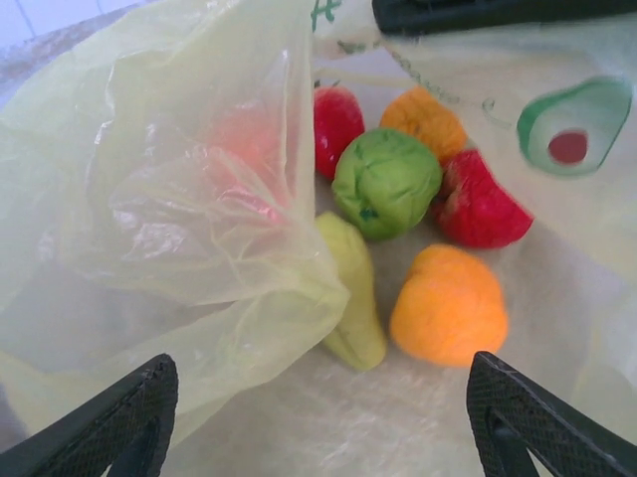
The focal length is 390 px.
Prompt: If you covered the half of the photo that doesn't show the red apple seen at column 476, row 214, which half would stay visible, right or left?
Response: Right

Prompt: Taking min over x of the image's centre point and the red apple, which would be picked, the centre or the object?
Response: The centre

